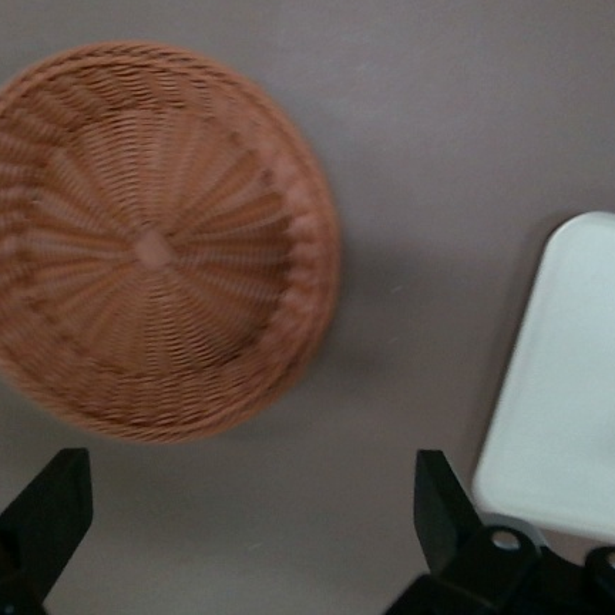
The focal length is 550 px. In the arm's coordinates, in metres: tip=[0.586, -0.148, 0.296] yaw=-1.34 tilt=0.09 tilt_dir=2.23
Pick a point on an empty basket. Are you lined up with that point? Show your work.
Empty basket: pixel (141, 244)
Going straight down, the gripper lands at: (306, 284)
Offset right in the picture ~ -0.131 m
Offset up in the picture ~ 0.027 m
Picture right, in the arm's axes = (cos(yaw), sin(yaw)) = (cos(-1.34), sin(-1.34)) = (0.229, -0.973)
Picture up, in the arm's axes = (-sin(yaw), cos(yaw)) = (0.973, 0.229)
Move = offset right * picture right + offset up * picture up = -0.131 * (0.229, -0.973) + 0.027 * (0.973, 0.229) = (-0.004, 0.134) m
Goal = tip + move = (0.586, -0.148) + (-0.004, 0.134) = (0.582, -0.014) m
Distance to move = sqrt((-0.004)**2 + 0.134**2) = 0.134 m
Lined up (within 0.02 m)? 0.134 >= 0.02, so no
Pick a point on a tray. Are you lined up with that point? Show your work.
Tray: pixel (608, 360)
Going straight down, the gripper lands at: (306, 284)
Offset right in the picture ~ 0.243 m
Offset up in the picture ~ -0.072 m
Picture right, in the arm's axes = (cos(yaw), sin(yaw)) = (cos(-1.34), sin(-1.34)) = (0.229, -0.973)
Picture up, in the arm's axes = (-sin(yaw), cos(yaw)) = (0.973, 0.229)
Move = offset right * picture right + offset up * picture up = 0.243 * (0.229, -0.973) + (-0.072) * (0.973, 0.229) = (-0.014, -0.253) m
Goal = tip + move = (0.586, -0.148) + (-0.014, -0.253) = (0.572, -0.401) m
Distance to move = sqrt((-0.014)**2 + (-0.253)**2) = 0.253 m
Lined up (within 0.02 m)? 0.253 >= 0.02, so no
